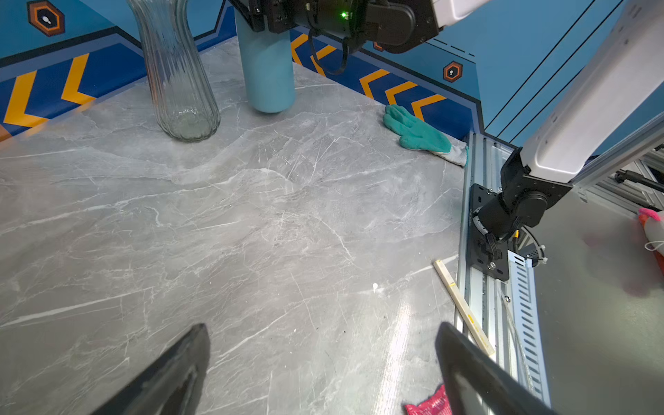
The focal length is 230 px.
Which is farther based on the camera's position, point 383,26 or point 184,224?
point 184,224

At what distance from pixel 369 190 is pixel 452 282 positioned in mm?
199

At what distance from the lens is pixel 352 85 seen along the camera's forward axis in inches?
28.01

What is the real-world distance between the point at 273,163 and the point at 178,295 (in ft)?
0.809

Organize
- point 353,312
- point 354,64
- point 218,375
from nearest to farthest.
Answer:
point 218,375 < point 353,312 < point 354,64

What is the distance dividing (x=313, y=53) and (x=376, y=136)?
341 mm

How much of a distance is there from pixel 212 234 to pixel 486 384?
1.120 ft

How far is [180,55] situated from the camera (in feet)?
1.104

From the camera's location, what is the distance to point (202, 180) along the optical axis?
15.14 inches

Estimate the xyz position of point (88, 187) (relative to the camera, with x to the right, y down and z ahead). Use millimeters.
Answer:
(-344, -22, 339)

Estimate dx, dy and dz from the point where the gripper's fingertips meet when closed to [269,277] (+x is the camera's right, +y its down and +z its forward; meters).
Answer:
(-0.073, 0.044, 0.226)

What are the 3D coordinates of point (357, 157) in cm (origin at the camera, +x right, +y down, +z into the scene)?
(7.3, -9.1, 49.4)

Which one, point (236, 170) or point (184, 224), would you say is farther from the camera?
point (236, 170)

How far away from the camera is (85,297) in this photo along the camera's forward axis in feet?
0.874

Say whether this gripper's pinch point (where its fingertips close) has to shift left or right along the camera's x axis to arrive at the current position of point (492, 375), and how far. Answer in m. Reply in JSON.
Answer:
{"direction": "right", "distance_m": 0.049}

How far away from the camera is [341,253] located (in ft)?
1.189

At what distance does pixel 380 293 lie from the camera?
340 mm

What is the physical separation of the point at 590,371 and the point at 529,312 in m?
0.095

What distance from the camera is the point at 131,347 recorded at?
250 millimetres

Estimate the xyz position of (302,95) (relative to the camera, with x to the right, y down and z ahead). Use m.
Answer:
(-0.052, -0.250, 0.580)

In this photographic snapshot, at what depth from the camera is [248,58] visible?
1.293 feet

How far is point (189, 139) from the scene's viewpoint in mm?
419

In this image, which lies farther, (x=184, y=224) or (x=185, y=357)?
(x=184, y=224)

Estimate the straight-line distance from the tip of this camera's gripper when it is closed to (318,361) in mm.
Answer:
223

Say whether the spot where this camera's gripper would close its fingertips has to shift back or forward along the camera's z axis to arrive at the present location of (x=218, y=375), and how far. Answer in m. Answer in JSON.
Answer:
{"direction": "forward", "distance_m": 0.158}

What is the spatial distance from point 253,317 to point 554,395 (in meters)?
0.416

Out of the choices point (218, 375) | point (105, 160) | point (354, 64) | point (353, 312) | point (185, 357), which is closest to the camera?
point (185, 357)
